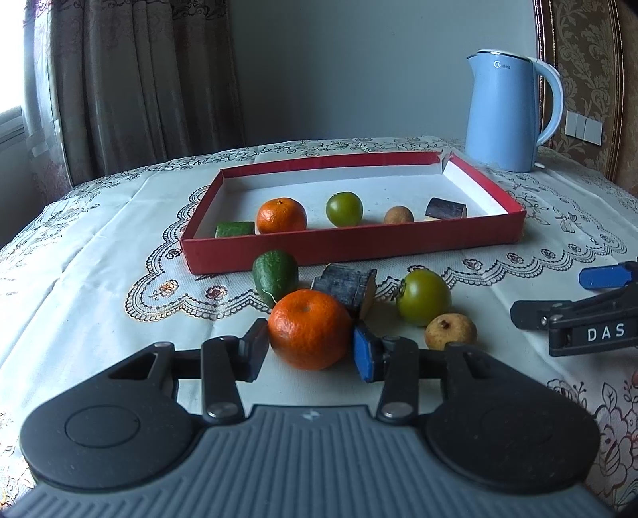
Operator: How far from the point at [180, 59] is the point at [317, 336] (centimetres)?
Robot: about 122.1 cm
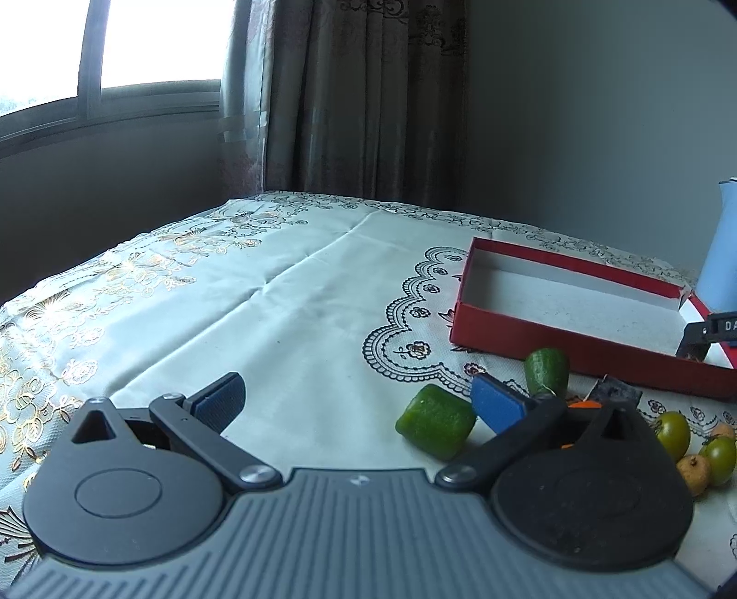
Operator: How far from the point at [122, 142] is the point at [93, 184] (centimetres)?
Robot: about 12.3 cm
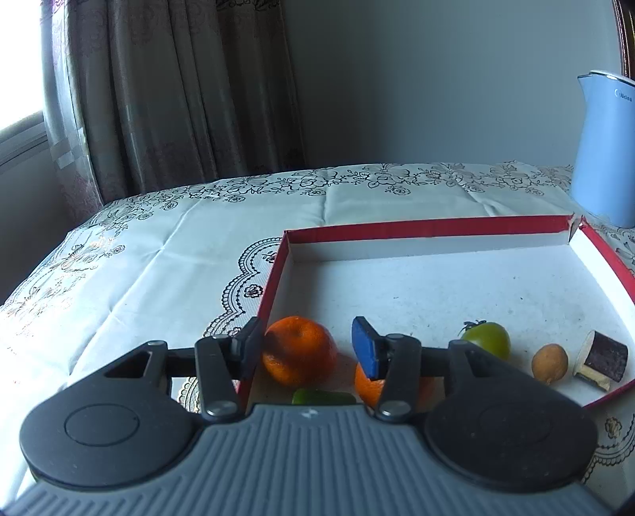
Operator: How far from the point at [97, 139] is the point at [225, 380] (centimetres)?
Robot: about 68.4 cm
